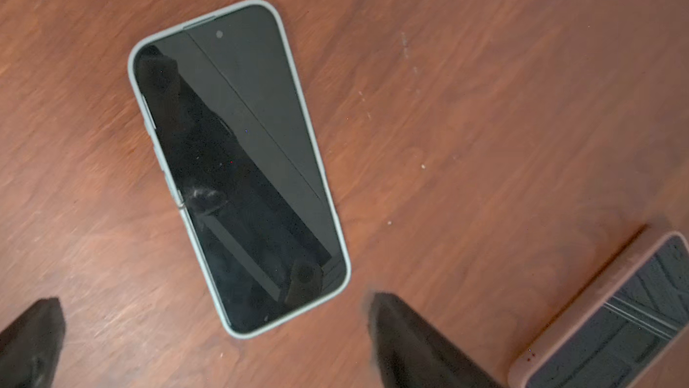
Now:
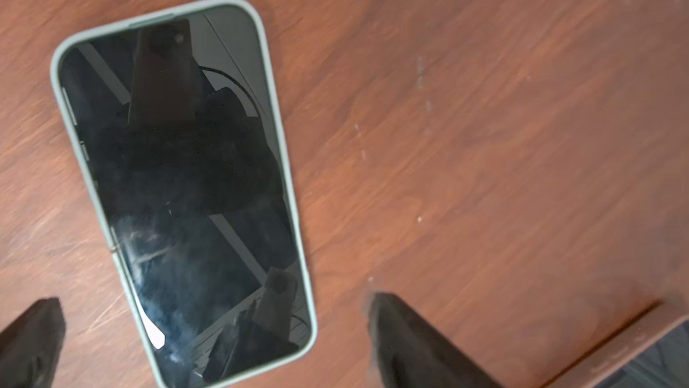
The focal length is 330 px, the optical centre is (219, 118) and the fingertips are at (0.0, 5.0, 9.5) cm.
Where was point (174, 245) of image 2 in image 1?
[228, 200]
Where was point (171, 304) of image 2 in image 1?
[230, 254]
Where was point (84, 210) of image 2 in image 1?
[153, 182]
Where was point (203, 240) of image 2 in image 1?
[249, 196]
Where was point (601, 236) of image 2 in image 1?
[581, 169]
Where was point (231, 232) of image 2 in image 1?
[272, 186]
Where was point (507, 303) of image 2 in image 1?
[511, 236]
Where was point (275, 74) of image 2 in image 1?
[293, 55]
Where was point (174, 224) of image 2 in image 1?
[226, 181]
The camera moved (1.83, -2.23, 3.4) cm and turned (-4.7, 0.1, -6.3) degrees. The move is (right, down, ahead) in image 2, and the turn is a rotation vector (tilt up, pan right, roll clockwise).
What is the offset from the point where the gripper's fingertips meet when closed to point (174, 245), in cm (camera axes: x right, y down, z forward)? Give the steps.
Same point in image 1: (228, 200)
Lens distortion: small
With the camera's turn undone = (228, 200) rotated by (4.7, -0.1, 6.3) degrees = (220, 172)
Parallax in y = 172 − 245 = -73 px
Pixels from centre = 172 − 118 = 54 px
Depth = (focal length × move down − pixels from centre × move ahead) / parallax = (330 × (-2.23) − 54 × 3.4) / (-73) = (-735.9 − 183.6) / (-73) = -919.5 / (-73) = 12.6 cm
Right of the camera ≈ -1.7 cm
Down from the camera ≈ 4.5 cm
Offset = (right, down, depth) − fingertips = (-1.7, 4.5, 12.6) − (0.0, 5.0, 9.5) = (-1.7, -0.5, 3.1) cm
Is that point where the fingertips would close? no
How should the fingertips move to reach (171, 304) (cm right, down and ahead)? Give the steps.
Same point in image 1: (230, 254)
Lens distortion: small
With the camera's turn undone = (230, 254) rotated by (4.7, -0.1, 6.3) degrees = (216, 224)
Parallax in y = 224 − 304 = -80 px
Pixels from centre = 224 − 118 = 106 px
Depth = (focal length × move down − pixels from centre × move ahead) / parallax = (330 × (-2.23) − 106 × 3.4) / (-80) = (-735.9 − 360.4) / (-80) = -1096.3 / (-80) = 13.7 cm
Right of the camera ≈ -2.0 cm
Down from the camera ≈ 7.2 cm
Offset = (right, down, depth) − fingertips = (-2.0, 7.2, 13.7) − (0.0, 5.0, 9.5) = (-2.0, 2.2, 4.2) cm
Is that point where the fingertips would close? no
